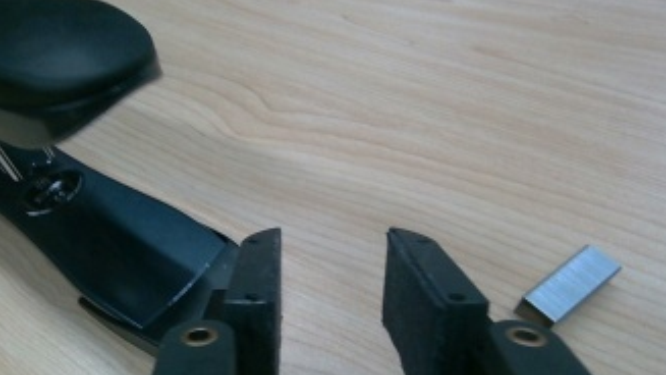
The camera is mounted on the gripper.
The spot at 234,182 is 0.000 m above the table.
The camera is 0.140 m above the table.
